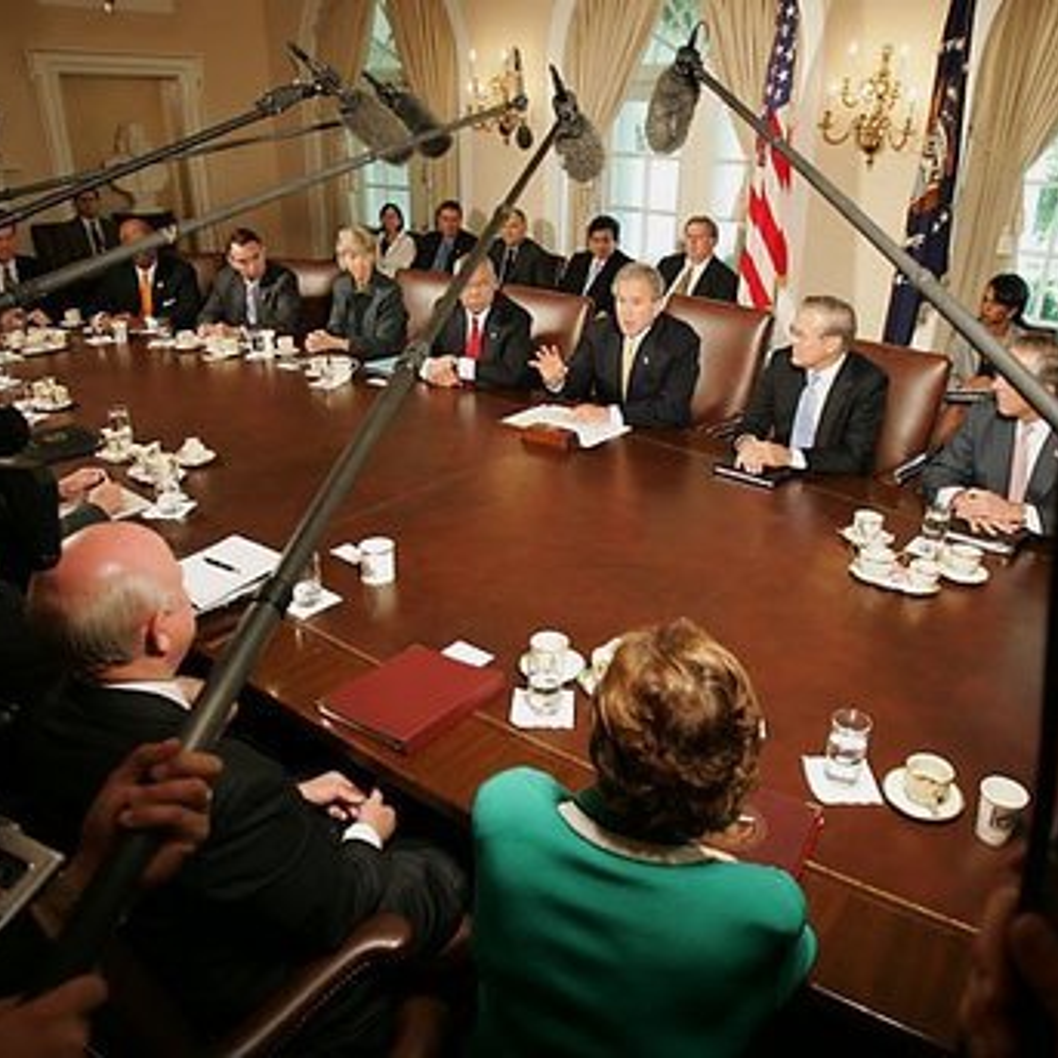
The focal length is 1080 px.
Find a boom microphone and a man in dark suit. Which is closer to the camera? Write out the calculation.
Boom microphone: pixel (673, 100), depth ≈ 219.5 cm
Man in dark suit: pixel (1019, 458), depth ≈ 311.2 cm
Depths: 219.5 < 311.2
Closer: boom microphone
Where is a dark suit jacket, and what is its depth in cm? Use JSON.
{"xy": [242, 862], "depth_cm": 166.1}
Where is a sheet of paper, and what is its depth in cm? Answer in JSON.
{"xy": [566, 424], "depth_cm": 344.4}
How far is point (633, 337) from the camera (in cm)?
403.6
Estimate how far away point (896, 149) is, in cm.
537.6
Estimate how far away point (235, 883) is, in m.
1.66
